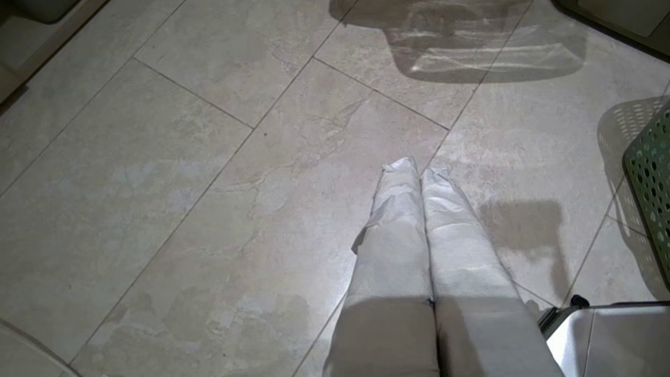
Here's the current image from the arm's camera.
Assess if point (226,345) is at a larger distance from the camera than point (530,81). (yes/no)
no
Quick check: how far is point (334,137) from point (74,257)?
The distance is about 52.9 centimetres.
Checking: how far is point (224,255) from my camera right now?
It's about 83.1 centimetres away.
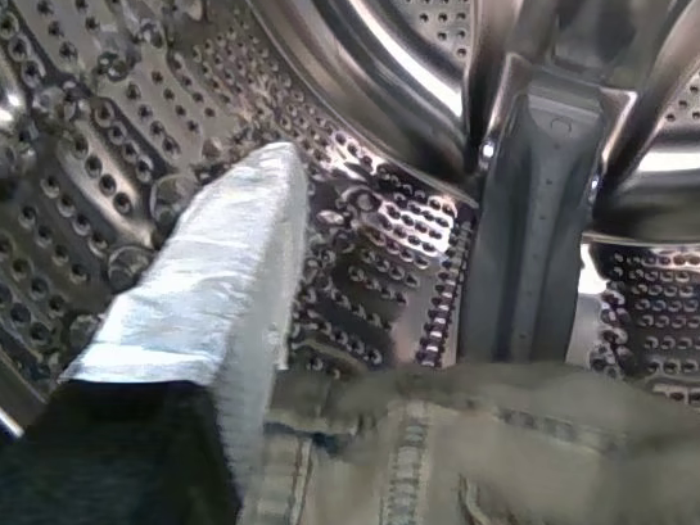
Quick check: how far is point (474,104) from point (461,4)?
The distance is about 7.2 centimetres.
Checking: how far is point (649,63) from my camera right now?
It's about 55.0 centimetres away.
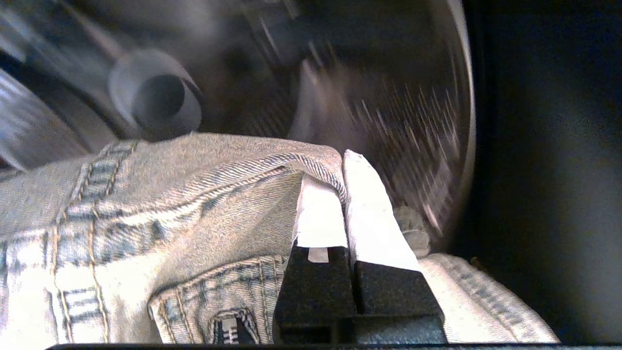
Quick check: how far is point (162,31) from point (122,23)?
The distance is about 4.9 centimetres.
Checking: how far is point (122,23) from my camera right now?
It's about 41.5 centimetres away.
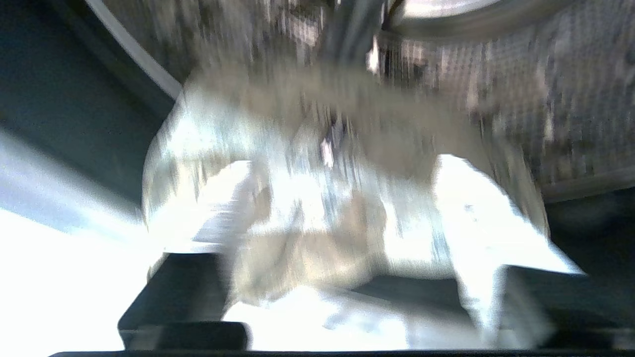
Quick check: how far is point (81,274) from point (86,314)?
The distance is about 6.3 centimetres.
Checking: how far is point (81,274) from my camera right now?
It's about 51.7 centimetres away.
